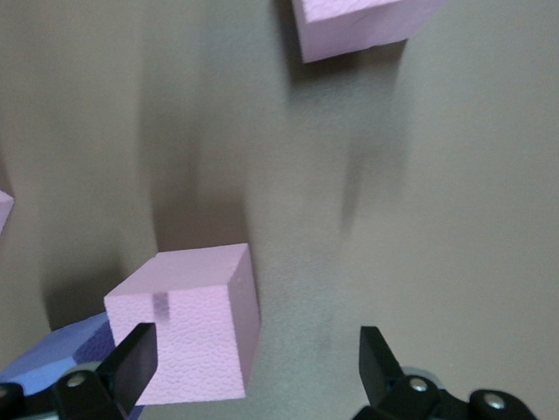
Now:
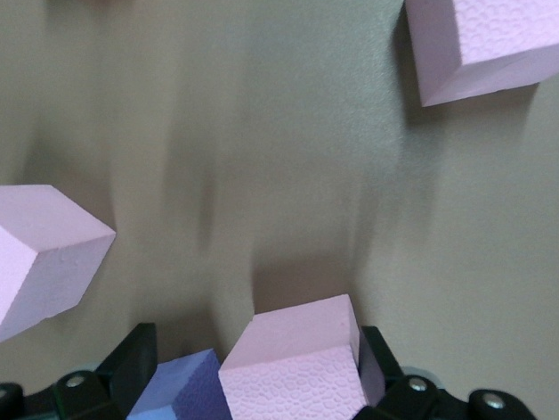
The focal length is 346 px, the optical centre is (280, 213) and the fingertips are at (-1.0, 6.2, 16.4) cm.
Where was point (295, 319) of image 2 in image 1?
[192, 260]
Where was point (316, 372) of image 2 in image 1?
[194, 305]
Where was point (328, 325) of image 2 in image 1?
[216, 267]
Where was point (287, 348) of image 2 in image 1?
[173, 283]
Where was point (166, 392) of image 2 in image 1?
[69, 344]
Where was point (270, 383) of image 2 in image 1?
[151, 312]
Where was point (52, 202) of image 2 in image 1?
out of view
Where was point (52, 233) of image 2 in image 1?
out of view
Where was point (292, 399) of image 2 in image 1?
[170, 327]
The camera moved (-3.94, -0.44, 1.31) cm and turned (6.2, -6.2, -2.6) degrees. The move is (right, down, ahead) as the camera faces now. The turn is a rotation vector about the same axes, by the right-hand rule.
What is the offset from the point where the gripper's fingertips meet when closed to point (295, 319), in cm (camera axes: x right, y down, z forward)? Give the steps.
Same point in image 1: (192, 260)
Lens distortion: small
Corrected for the turn = (192, 260) rotated by (-6.2, 6.2, 2.6) degrees = (227, 294)
Disparity in x = 227 − 295 = -68 px
Pixels from centre = 227 − 280 = -53 px
Depth = (focal length × move right − pixels from centre × move ahead) ÷ disparity = (346 × (-3.94) − (-53) × 1.31) ÷ (-68) = (-1363.24 − (-69.43)) ÷ (-68) = -1293.81 ÷ (-68) = 19.0 cm
Right of the camera = (x − centre x) × depth ÷ focal length = (295 − 280) × 19.0 ÷ 346 = 0.8 cm
Down from the camera = (y − centre y) × depth ÷ focal length = (319 − 213) × 19.0 ÷ 346 = 5.8 cm
Offset = (right, down, depth) − fingertips = (0.8, 5.8, 19.0) − (-1.0, 6.2, 16.4) = (1.8, -0.4, 2.6) cm
Would closing now pinch that exact spot? no
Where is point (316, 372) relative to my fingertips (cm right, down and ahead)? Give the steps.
Same point in image 1: (194, 305)
Lens distortion: small
Corrected for the turn = (194, 305) rotated by (-6.2, 6.2, 2.6) degrees = (226, 341)
Disparity in x = 226 − 316 = -90 px
Pixels from centre = 226 − 280 = -54 px
Depth = (focal length × move right − pixels from centre × move ahead) ÷ disparity = (346 × (-3.94) − (-54) × 1.31) ÷ (-90) = (-1363.24 − (-70.74)) ÷ (-90) = -1292.5 ÷ (-90) = 14.4 cm
Right of the camera = (x − centre x) × depth ÷ focal length = (316 − 280) × 14.4 ÷ 346 = 1.5 cm
Down from the camera = (y − centre y) × depth ÷ focal length = (372 − 213) × 14.4 ÷ 346 = 6.6 cm
Offset = (right, down, depth) − fingertips = (1.5, 6.6, 14.4) − (-1.0, 6.2, 16.4) = (2.5, 0.4, -2.0) cm
Would closing now pinch that exact spot? maybe
